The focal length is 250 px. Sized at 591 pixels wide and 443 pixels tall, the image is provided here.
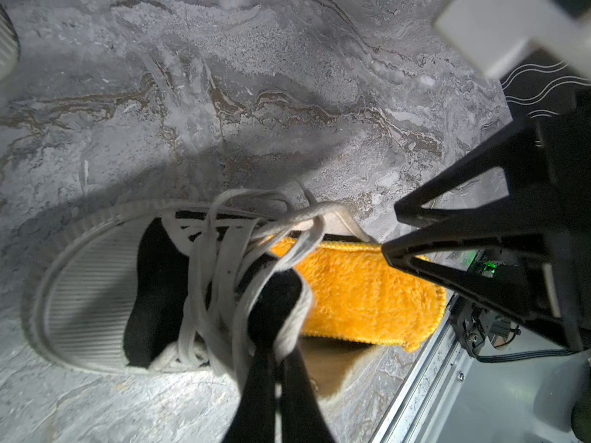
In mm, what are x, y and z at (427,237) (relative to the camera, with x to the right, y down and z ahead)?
(66, 7, 130)

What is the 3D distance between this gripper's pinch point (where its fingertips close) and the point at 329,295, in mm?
75

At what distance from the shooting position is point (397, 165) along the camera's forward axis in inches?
11.57

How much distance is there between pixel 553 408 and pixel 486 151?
62.7cm

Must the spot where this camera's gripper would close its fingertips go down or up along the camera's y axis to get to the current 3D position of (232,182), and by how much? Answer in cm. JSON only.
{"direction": "up", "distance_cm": 7.6}

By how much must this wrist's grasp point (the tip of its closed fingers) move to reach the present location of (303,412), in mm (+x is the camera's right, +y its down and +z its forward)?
(8, -3, -35)

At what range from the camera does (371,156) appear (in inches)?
10.71

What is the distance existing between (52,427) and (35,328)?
5.6 centimetres

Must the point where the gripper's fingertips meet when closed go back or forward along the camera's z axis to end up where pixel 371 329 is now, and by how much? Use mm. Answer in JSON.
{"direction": "forward", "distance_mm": 73}

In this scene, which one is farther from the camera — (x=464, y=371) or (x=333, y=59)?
(x=464, y=371)

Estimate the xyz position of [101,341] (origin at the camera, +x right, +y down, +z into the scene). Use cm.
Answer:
(-11.3, 6.6, 14.1)

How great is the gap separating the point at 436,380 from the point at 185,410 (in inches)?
11.62

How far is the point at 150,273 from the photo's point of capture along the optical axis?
149 millimetres

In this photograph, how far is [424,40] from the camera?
326mm

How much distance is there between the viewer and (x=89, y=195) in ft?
0.476

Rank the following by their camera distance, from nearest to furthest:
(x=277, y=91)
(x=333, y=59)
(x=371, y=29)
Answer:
(x=277, y=91) < (x=333, y=59) < (x=371, y=29)

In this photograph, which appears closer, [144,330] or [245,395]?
[245,395]

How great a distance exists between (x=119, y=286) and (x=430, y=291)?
0.196 metres

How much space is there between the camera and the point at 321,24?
0.239 m

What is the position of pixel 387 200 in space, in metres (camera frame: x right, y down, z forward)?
(0.102, -0.023, 0.284)

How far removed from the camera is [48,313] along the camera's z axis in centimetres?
13.2

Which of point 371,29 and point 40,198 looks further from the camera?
point 371,29

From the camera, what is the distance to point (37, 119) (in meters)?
0.132

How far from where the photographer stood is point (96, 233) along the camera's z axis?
5.65 inches

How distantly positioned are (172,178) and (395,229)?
23.6 cm

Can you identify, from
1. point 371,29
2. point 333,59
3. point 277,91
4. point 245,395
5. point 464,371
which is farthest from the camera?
point 464,371

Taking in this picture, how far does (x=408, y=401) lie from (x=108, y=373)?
301 millimetres
